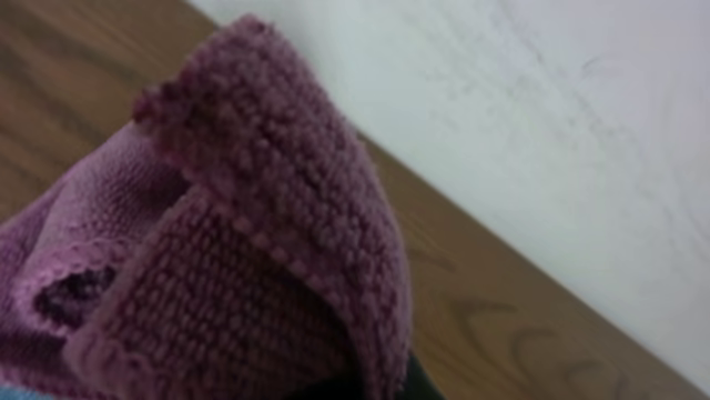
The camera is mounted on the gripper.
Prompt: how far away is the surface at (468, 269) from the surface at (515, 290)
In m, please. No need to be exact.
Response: About 0.08 m, straight-line.

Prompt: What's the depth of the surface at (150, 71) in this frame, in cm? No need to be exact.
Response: Depth: 23 cm.

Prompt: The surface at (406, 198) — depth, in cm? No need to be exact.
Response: 35 cm, roughly.

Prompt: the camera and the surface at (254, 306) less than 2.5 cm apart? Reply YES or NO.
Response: NO

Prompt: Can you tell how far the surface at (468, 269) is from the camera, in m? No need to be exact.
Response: The depth is 0.38 m.

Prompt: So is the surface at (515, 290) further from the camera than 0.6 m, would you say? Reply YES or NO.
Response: NO

